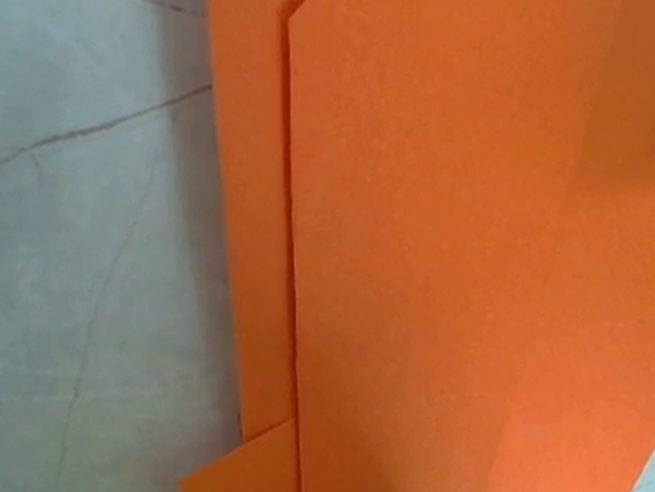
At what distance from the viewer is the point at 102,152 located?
0.242 ft

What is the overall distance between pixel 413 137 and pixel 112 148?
3.3 cm

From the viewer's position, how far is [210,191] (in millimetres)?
79

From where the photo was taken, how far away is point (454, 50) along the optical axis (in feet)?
0.292

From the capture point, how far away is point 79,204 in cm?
7.3

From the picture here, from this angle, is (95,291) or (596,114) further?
(596,114)

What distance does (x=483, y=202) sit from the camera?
0.093 m

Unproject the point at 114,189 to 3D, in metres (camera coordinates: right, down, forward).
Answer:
(-0.020, -0.005, 0.075)

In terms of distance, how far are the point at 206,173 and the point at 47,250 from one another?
17 mm

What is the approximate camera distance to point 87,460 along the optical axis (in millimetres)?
76

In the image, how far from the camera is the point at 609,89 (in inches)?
4.00

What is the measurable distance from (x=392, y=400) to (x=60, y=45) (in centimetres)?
5.2

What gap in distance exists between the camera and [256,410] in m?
0.082

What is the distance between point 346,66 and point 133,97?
0.074ft

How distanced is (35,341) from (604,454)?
82 millimetres

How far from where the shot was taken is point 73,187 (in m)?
0.073

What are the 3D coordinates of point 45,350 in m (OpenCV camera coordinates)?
(-0.026, 0.010, 0.073)

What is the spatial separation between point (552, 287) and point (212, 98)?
0.052 m

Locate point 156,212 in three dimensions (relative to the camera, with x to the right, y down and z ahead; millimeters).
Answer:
(-17, -3, 77)

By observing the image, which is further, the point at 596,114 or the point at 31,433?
the point at 596,114
